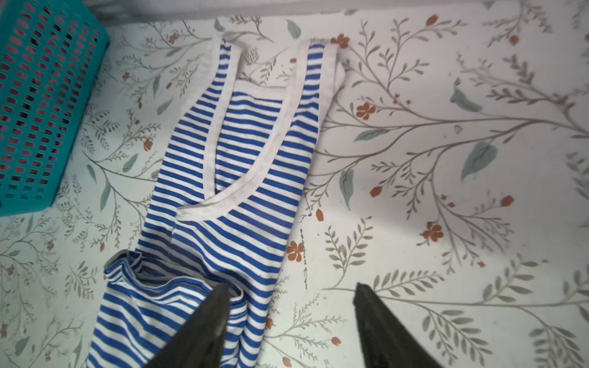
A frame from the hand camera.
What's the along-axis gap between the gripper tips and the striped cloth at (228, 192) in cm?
12.5 cm

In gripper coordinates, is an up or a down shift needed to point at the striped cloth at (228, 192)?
down

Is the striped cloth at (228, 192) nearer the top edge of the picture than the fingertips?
yes

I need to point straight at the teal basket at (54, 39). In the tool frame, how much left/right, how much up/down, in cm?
31.0 cm to the left, then 12.0 cm up

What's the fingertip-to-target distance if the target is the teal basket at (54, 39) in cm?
42.3 cm

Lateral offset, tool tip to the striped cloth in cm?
6.5 cm to the left

